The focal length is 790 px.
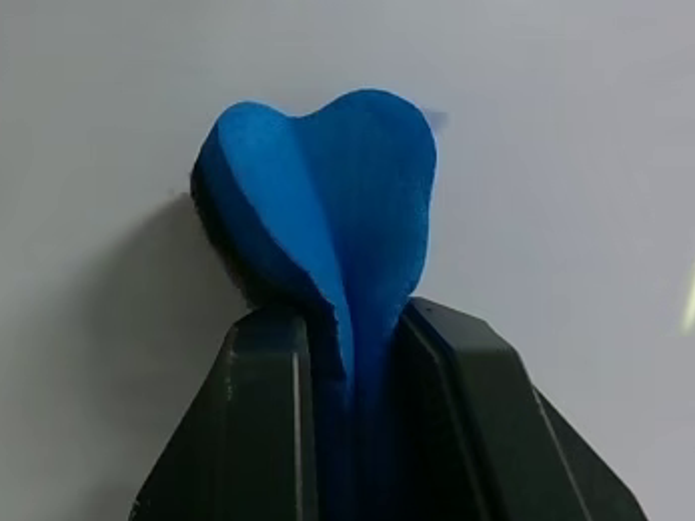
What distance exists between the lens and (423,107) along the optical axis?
136 mm

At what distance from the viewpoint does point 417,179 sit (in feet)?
0.327

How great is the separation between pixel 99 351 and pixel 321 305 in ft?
0.135

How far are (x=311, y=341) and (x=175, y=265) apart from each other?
0.119 ft

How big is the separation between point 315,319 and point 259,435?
0.026 metres

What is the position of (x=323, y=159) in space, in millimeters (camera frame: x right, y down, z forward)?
(-3, -13, 103)

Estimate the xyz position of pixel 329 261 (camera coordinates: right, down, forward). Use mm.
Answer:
(-2, 0, 94)

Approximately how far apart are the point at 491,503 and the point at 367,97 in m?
0.060

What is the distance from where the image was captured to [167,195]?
12.0 cm

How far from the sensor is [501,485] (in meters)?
0.065

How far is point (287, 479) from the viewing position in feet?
0.206

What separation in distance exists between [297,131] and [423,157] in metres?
0.017

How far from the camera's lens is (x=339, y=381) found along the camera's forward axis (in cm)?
8.8

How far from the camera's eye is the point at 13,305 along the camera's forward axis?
112 mm

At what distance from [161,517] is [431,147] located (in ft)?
0.194

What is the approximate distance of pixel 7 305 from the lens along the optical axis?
112 mm

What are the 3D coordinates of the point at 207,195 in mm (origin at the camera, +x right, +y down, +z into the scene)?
(-18, -9, 102)

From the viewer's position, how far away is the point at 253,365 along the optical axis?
0.240 ft
